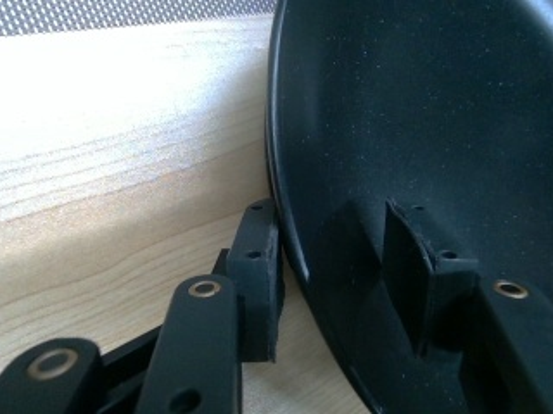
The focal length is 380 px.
far object the spot at (95, 221) vs the spot at (408, 176): the spot at (408, 176)
the spot at (133, 37) vs the spot at (391, 256) nearer: the spot at (391, 256)
estimated depth of the spot at (211, 43): 0.140 m
